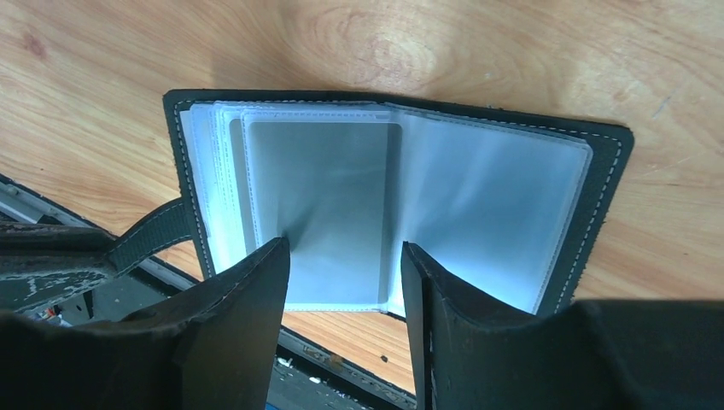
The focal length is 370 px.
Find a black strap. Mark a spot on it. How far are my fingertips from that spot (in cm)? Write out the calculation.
Where the fingertips would meet: at (343, 247), depth ≈ 14.9 cm
Black strap: at (159, 231), depth ≈ 14.0 cm
Ahead = object depth - fingertip depth = 14.0 - 14.9 = -0.9 cm
Right of the fingertips ≈ -7.0 cm
Down from the fingertips ≈ -0.7 cm
Straight-line distance = √(ahead² + right² + down²) = √((-0.9)² + (-7.0)² + (-0.7)²) = 7.1 cm
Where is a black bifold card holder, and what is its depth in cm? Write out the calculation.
Pixel: (355, 172)
Edge pixels: (181, 193), (604, 215)
Span in pixels = √((604 - 181)² + (215 - 193)²) = 424 px
Actual span ≈ 14.9 cm
Distance = focal length × actual span / span in pixels = 370 × 14.9 / 424 = 13.0 cm
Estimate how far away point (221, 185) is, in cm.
13.7
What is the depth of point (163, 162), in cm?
19.8
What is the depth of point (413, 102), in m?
0.130
